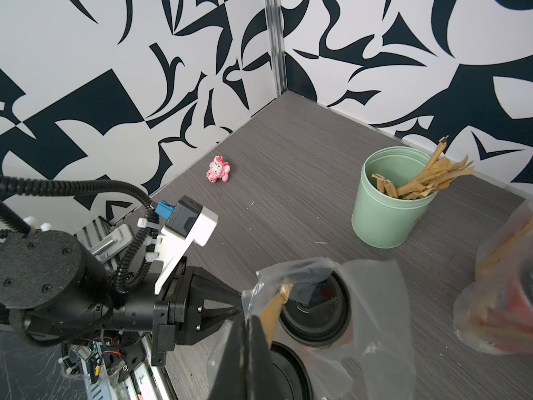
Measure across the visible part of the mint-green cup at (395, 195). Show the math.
Actual size ≈ 17.7 cm
Edges: (384, 248), (406, 146)
Size in the image = √((406 − 384)² + (248 − 146)²) = 104 px
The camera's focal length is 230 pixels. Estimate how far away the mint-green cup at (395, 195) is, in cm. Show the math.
Distance = focal length × actual size ÷ size in the image = 230 × 17.7 ÷ 104 = 39.1 cm
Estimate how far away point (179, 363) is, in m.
0.427
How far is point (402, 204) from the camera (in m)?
0.340
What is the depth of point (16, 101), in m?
0.454
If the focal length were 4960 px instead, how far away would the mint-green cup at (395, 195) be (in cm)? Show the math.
Distance = focal length × actual size ÷ size in the image = 4960 × 17.7 ÷ 104 = 844.2 cm
